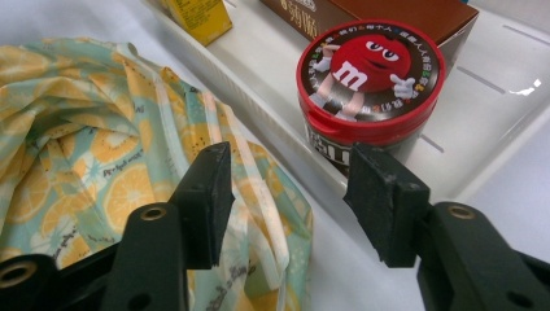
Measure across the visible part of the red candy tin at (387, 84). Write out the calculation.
Actual size: about 6.1 cm
Endpoints: (301, 106), (444, 71)
Size in pixels = sqrt((444 - 301)^2 + (106 - 71)^2) = 147 px
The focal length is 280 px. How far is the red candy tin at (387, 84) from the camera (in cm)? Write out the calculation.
Depth = focal length * actual size / size in pixels = 280 * 6.1 / 147 = 11.6 cm
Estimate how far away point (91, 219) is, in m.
0.203
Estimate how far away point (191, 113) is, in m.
0.173
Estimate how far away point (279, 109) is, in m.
0.217
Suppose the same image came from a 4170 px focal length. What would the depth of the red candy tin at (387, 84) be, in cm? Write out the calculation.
Depth = focal length * actual size / size in pixels = 4170 * 6.1 / 147 = 173.0 cm
